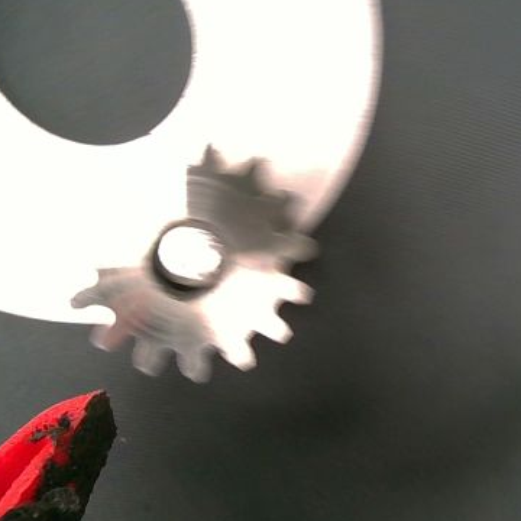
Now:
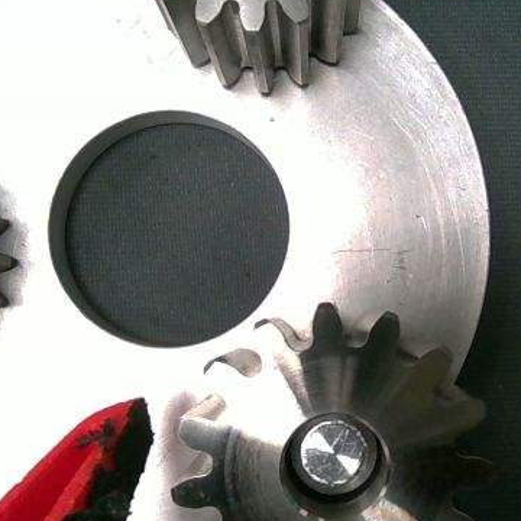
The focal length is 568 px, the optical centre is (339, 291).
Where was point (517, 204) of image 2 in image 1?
[385, 103]
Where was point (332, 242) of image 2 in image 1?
[228, 90]
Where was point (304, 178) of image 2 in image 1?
[217, 28]
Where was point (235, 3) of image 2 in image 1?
out of view
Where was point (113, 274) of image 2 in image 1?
[28, 63]
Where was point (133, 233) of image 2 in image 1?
[53, 31]
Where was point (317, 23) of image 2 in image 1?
out of view
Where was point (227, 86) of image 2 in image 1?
out of view
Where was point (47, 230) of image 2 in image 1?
out of view
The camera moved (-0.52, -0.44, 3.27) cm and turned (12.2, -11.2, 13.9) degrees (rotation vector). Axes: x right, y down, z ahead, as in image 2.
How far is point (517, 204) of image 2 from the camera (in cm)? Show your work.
In image 1: (385, 103)
Lens distortion: small
Without the rotation = (385, 103) rotated by (-12.2, 11.2, -13.9) degrees = (462, 207)
Shift in x = 462 - 517 = -55 px
Pixels from centre = 462 - 339 = 123 px
Depth = (focal length * move right - pixels from centre * move ahead) / shift = (568 * (-0.52) - 123 * 3.27) / (-55) = (-295.36 - 402.21) / (-55) = -697.57 / (-55) = 12.7 cm
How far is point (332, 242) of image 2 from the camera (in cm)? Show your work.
In image 1: (228, 90)
Lens distortion: small
Without the rotation = (228, 90) rotated by (-12.2, 11.2, -13.9) degrees = (315, 238)
Shift in x = 315 - 332 = -17 px
Pixels from centre = 315 - 339 = -24 px
Depth = (focal length * move right - pixels from centre * move ahead) / shift = (568 * (-0.52) - (-24) * 3.27) / (-17) = (-295.36 - (-78.48)) / (-17) = -216.88 / (-17) = 12.8 cm
